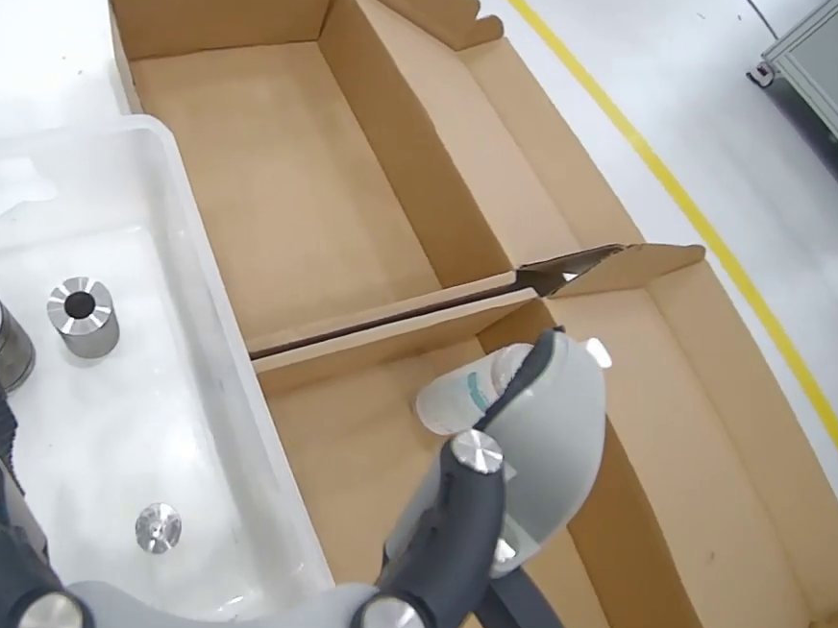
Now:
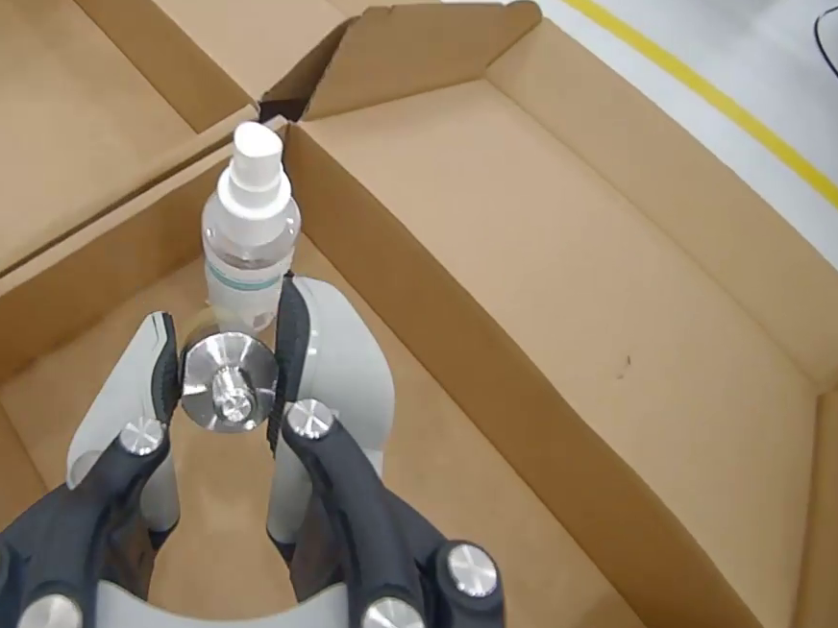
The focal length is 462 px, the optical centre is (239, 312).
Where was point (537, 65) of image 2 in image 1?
[687, 293]
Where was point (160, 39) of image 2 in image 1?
[434, 177]
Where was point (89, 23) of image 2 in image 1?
[356, 123]
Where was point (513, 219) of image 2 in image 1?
[659, 420]
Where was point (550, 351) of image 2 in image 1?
[672, 533]
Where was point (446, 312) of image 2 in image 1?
[603, 476]
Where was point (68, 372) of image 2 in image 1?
[296, 413]
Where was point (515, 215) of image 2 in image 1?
[660, 417]
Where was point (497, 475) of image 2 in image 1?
[586, 605]
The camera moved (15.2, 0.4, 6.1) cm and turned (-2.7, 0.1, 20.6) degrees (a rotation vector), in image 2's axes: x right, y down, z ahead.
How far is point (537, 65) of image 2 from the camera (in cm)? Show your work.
Same point in image 1: (687, 293)
Lens distortion: too large to triangulate
Depth ≈ 32.0 cm
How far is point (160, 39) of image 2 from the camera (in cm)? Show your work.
Same point in image 1: (434, 177)
Lens distortion: small
Without the rotation = (434, 177) rotated by (2.7, -0.1, -20.6) degrees = (372, 92)
Disparity in x = 372 − 160 = 212 px
Pixels from centre = 372 − 239 = 133 px
Depth = (focal length × move right − pixels from centre × move ahead) ÷ disparity = (462 × 15.2 − 133 × 6.1) ÷ 212 = (7022.4 − 811.3) ÷ 212 = 6211.1 ÷ 212 = 29.3 cm
